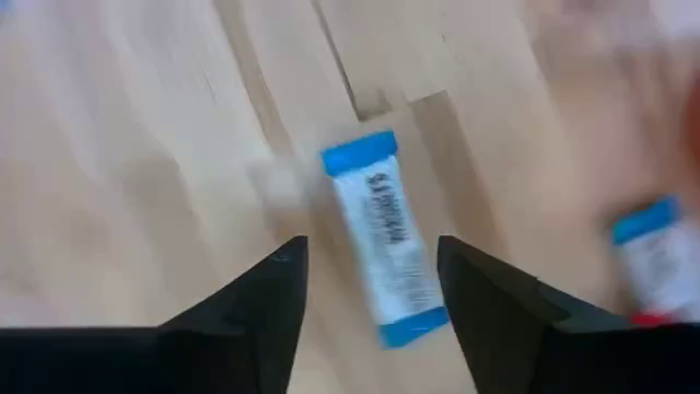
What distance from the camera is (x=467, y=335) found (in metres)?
0.089

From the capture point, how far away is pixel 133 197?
0.167 metres

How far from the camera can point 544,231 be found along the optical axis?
0.168 m

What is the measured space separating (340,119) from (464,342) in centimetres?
11.0

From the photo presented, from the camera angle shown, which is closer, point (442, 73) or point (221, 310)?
point (221, 310)

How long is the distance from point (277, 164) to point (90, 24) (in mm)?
109

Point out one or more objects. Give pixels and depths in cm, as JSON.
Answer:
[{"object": "blue-and-white bar", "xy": [381, 241], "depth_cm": 15.4}]

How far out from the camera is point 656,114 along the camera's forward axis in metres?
0.166

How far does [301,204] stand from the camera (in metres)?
0.168

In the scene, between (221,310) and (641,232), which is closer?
(221,310)

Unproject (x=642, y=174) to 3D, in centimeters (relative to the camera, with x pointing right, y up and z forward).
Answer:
(14.0, 1.0, 16.7)

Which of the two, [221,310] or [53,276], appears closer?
[221,310]

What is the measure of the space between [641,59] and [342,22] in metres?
0.142

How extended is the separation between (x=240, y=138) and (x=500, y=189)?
12.5 cm

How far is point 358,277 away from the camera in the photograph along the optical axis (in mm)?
169

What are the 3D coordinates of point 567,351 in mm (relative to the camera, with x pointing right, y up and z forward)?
(35, -25, 56)

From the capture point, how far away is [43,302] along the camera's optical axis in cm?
16.8

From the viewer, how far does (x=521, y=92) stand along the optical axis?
16.6 cm
